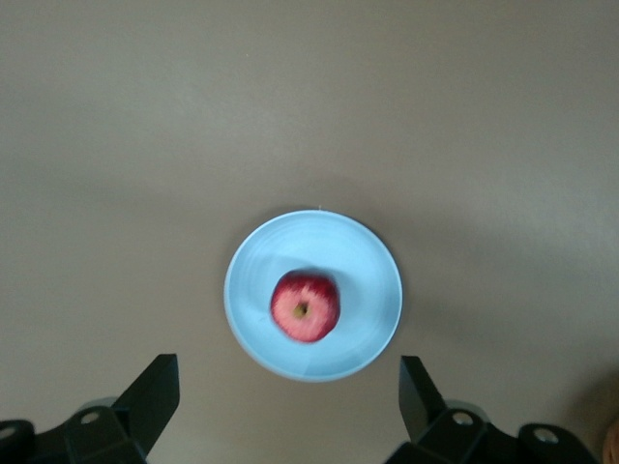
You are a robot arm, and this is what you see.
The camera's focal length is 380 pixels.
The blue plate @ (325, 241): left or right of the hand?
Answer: right
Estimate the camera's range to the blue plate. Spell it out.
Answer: seventeen inches
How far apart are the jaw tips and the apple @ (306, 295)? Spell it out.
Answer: eight inches
